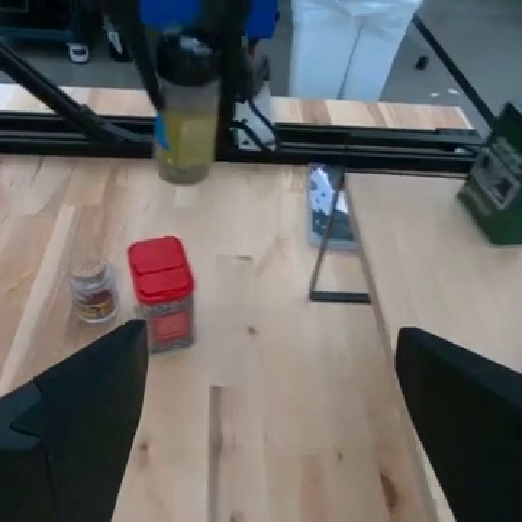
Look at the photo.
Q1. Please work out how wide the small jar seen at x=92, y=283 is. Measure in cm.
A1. 3.7

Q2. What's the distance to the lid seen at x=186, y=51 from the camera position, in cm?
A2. 29.4

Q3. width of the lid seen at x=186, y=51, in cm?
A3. 4.0

